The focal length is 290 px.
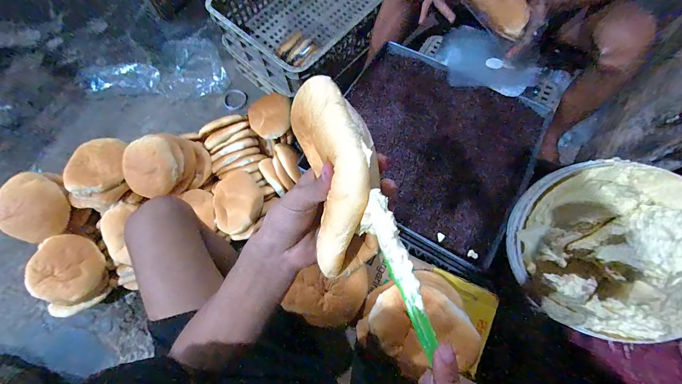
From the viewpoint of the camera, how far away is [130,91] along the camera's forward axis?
3.811ft

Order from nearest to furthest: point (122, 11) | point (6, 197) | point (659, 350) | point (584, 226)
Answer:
point (584, 226), point (659, 350), point (6, 197), point (122, 11)

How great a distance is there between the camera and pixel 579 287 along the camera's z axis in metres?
0.469

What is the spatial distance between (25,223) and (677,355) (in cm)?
153.6

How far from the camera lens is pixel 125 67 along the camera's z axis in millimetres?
1185

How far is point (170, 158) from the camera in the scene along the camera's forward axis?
78.7 centimetres

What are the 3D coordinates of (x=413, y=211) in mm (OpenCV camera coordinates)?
(164, 45, 644)

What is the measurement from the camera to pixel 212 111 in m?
1.145

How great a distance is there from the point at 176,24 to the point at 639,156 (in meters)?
1.646

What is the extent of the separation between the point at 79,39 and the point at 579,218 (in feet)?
5.804

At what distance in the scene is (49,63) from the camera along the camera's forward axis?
119.3 centimetres

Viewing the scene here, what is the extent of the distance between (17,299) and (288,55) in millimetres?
1167

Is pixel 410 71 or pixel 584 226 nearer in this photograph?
pixel 584 226

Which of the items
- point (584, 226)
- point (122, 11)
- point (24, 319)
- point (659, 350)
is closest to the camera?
point (584, 226)

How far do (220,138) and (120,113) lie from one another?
563mm

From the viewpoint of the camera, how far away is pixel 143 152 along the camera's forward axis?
2.605ft

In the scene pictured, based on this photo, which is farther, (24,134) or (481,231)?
(24,134)

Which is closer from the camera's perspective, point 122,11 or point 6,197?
point 6,197

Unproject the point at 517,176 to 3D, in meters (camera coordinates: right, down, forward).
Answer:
(0.422, -0.037, 0.685)

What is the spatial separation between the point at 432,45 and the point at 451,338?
81.6 centimetres

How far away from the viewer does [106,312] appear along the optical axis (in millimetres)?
892

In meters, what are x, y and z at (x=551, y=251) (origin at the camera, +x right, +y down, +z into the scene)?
(0.373, 0.106, 0.508)

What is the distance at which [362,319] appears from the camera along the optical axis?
0.518 m
